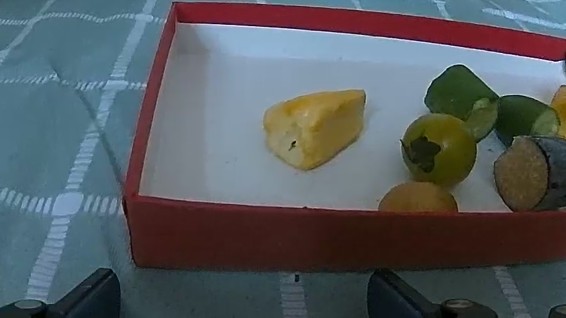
Compared to the yellow chunk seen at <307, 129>, is the red tray seen at <188, 229> more to the left or to the right in this photo?
Left.
which direction does the yellow chunk need to be dragged to reach the yellow-green fruit seen at <438, 144>, right or left?
Right.
In the displayed image, does the yellow-green fruit seen at <438, 144> lie down or up relative to the red tray seen at <188, 229>?
Up.
Is the yellow chunk more than 0.052 m in width?
No.
